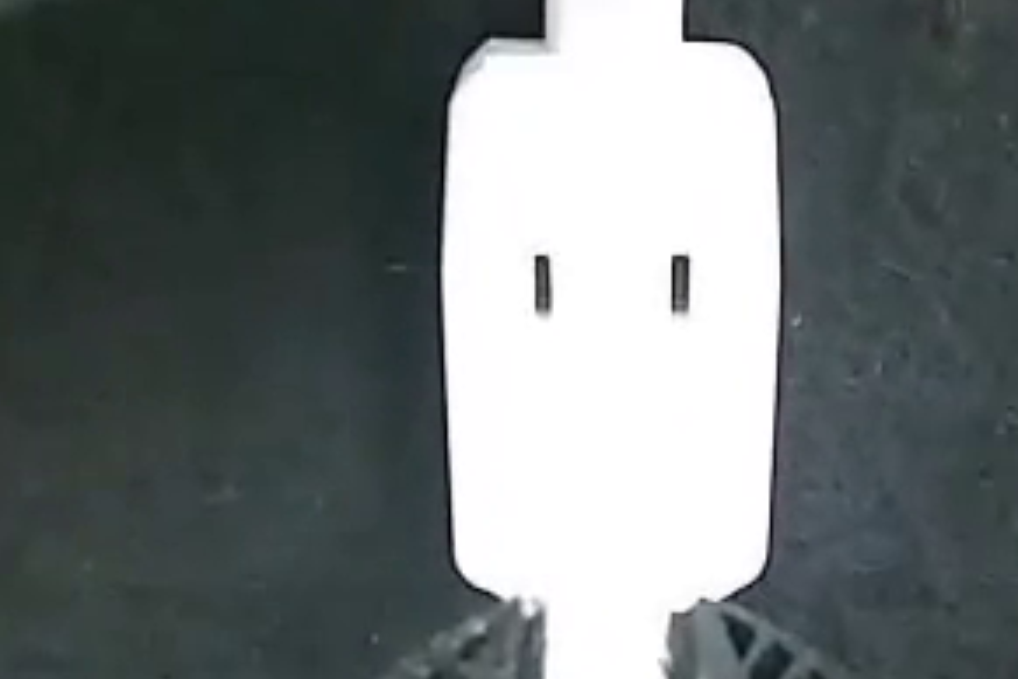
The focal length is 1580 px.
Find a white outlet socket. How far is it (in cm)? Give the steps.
Pixel: (613, 306)
Endpoints: (446, 353), (778, 353)
Apparent size = 778 - 446 = 332 px
Physical size: about 2.9 cm
Depth = focal length * physical size / apparent size = 1580 * 2.9 / 332 = 13.8 cm
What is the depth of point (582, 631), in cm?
13.5
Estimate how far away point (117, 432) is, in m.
0.158
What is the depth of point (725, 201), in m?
0.134
